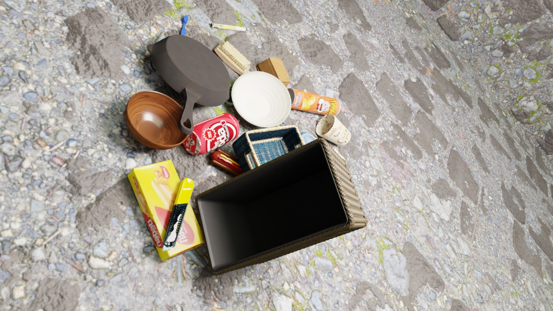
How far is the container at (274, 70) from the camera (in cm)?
125.2
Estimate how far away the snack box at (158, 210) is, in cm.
84.2
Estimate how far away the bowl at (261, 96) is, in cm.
113.5
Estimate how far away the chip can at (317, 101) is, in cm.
130.8
